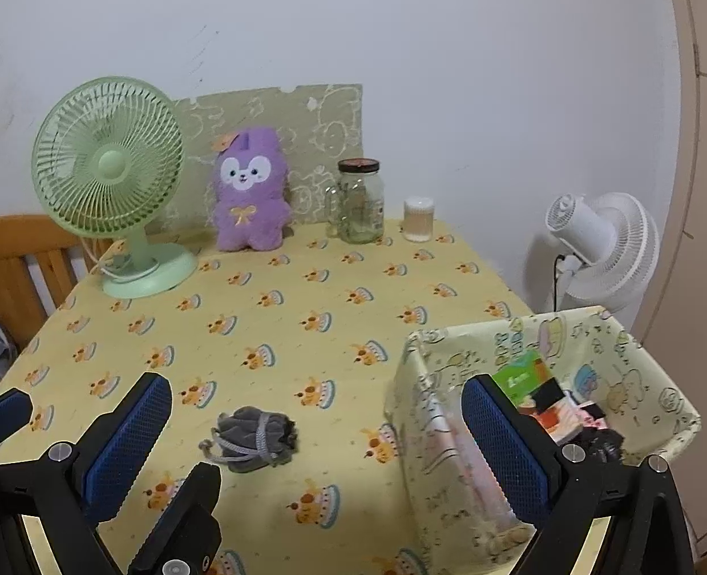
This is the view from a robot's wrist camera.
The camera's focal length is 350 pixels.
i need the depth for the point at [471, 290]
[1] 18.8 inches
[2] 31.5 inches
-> [1]
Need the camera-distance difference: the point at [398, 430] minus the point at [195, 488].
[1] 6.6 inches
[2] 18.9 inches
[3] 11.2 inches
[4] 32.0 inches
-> [1]
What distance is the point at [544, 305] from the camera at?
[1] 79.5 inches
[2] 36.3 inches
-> [2]
